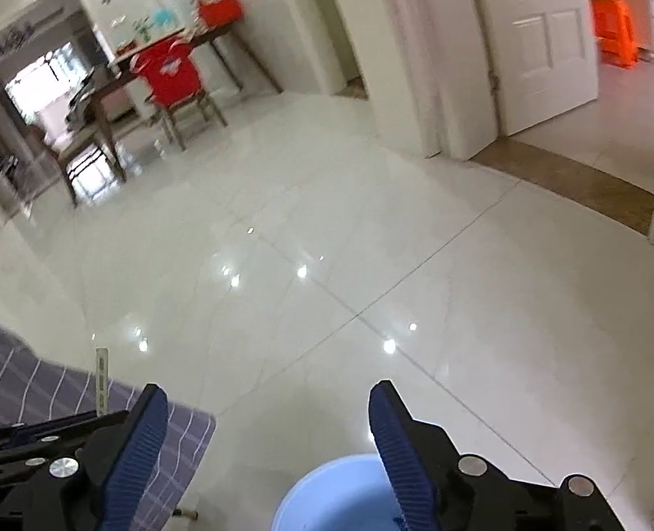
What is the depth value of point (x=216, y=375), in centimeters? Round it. 105 cm
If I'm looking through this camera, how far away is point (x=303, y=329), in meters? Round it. 1.10 m
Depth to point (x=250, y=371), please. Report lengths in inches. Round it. 41 in
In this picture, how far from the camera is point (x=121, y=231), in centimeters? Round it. 196 cm
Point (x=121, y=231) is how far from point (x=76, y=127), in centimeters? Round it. 306 cm
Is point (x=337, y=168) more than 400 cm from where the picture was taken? no
